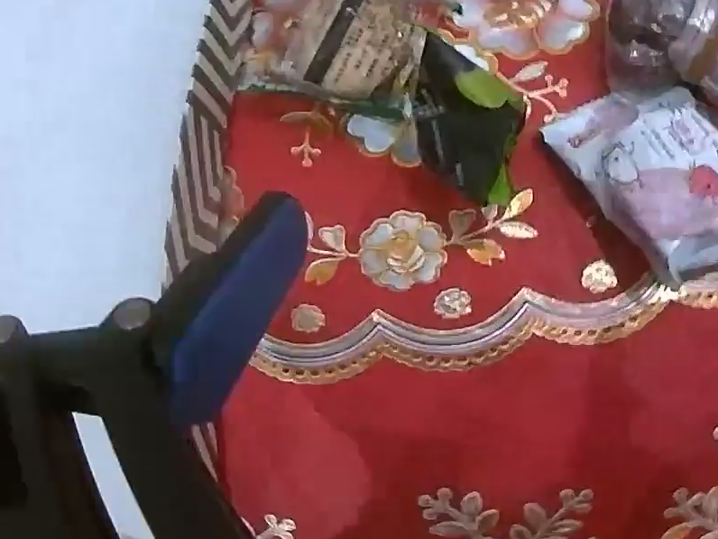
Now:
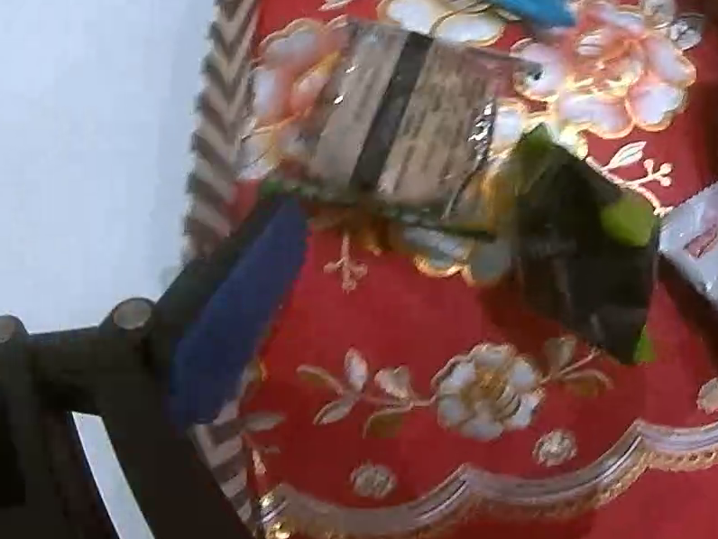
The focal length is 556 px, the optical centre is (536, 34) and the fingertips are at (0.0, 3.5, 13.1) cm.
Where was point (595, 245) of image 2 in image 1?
[456, 105]
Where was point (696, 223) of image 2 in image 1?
[582, 124]
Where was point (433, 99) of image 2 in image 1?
[368, 21]
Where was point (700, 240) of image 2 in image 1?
[581, 136]
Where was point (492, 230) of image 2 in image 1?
[400, 111]
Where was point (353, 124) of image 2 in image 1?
[310, 40]
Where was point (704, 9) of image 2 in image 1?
out of view
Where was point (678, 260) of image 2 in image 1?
[561, 150]
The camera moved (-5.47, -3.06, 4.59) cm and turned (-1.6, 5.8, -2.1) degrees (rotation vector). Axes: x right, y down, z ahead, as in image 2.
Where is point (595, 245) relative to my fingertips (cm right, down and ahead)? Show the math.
Match in image 1: (456, 105)
Lens distortion: small
Without the rotation = (456, 105) rotated by (1.6, -5.8, 2.1) degrees = (396, 86)
Shift in x = 396 - 595 = -199 px
Pixels from centre = 396 - 536 = -140 px
Depth = (focal length * move right - pixels from centre * move ahead) / shift = (556 * (-5.47) - (-140) * 4.59) / (-199) = (-3041.32 - (-642.6)) / (-199) = -2398.72 / (-199) = 12.1 cm
Right of the camera ~ 1.4 cm
Down from the camera ~ 4.8 cm
Offset = (right, down, depth) - fingertips = (1.4, 4.8, 12.1) - (0.0, 3.5, 13.1) = (1.4, 1.3, -1.0) cm
Between the fingers? maybe
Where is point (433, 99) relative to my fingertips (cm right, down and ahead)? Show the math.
Match in image 1: (368, 21)
Lens distortion: small
Without the rotation = (368, 21) rotated by (1.6, -5.8, 2.1) degrees = (305, -3)
Shift in x = 305 - 433 = -128 px
Pixels from centre = 305 - 536 = -231 px
Depth = (focal length * move right - pixels from centre * move ahead) / shift = (556 * (-5.47) - (-231) * 4.59) / (-128) = (-3041.32 - (-1060.29)) / (-128) = -1981.03 / (-128) = 15.5 cm
Right of the camera = (x - centre x) * depth / focal length = (433 - 536) * 15.5 / 556 = -2.9 cm
Down from the camera = (y - centre y) * depth / focal length = (99 - 34) * 15.5 / 556 = 1.8 cm
Offset = (right, down, depth) - fingertips = (-2.9, 1.8, 15.5) - (0.0, 3.5, 13.1) = (-2.9, -1.7, 2.4) cm
Between the fingers? no
